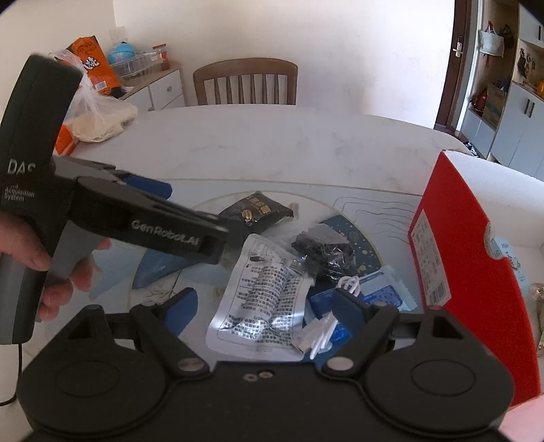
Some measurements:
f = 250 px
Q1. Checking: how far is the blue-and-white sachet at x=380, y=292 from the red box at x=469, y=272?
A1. 8 cm.

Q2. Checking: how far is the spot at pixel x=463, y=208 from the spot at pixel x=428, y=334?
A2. 13 cm.

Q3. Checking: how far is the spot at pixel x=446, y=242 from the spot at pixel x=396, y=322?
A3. 13 cm.

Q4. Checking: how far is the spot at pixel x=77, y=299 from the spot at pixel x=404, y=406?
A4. 27 cm.

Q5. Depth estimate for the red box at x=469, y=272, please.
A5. 13 cm.

